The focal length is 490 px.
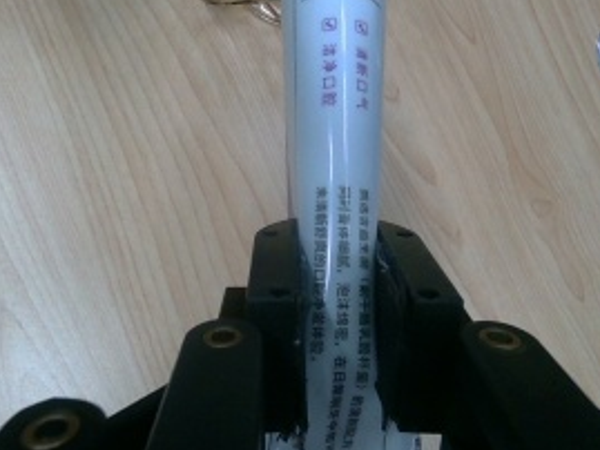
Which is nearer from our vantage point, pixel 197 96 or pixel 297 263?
pixel 297 263

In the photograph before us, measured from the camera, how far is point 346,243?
9.3cm

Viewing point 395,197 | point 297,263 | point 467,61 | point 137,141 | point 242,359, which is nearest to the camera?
point 242,359

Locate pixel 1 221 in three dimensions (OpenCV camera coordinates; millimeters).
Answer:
(-136, -2, 216)

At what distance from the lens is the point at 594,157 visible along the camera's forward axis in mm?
301

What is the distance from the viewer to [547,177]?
29.0cm

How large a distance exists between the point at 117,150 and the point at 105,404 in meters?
0.120

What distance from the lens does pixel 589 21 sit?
31.7cm

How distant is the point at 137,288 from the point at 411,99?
179 mm

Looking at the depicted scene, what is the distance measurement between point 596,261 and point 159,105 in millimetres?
262

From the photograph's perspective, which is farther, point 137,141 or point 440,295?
point 137,141

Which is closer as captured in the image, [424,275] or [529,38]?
[424,275]

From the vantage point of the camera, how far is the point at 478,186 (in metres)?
0.278

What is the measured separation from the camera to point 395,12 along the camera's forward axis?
28.3cm

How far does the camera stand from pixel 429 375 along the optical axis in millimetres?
80

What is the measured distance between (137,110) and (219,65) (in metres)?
0.049

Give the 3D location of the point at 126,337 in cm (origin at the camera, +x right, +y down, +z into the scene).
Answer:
(-8.1, 5.2, 22.1)

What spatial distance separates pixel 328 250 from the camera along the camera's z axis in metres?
0.093

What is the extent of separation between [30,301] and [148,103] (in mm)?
109

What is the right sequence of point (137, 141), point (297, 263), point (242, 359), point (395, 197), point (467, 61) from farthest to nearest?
point (467, 61) > point (395, 197) > point (137, 141) > point (297, 263) > point (242, 359)

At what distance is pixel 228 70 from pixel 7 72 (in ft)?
0.345

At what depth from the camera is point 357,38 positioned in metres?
0.095

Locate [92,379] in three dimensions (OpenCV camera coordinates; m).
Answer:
(-0.095, 0.071, 0.215)
